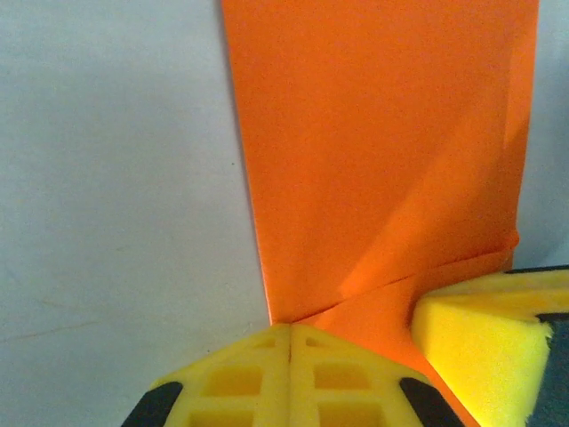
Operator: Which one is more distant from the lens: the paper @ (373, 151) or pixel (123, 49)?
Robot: The paper @ (373, 151) is deeper.
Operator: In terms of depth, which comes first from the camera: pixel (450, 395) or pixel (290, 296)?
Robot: Pixel (290, 296) is in front.
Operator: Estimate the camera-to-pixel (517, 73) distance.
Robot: Its depth is about 11 cm.
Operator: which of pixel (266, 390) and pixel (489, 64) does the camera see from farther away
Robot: Pixel (489, 64) lies farther out.
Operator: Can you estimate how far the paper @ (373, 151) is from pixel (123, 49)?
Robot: Somewhere around 6 cm.
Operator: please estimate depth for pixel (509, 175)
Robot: I'd estimate 12 cm.
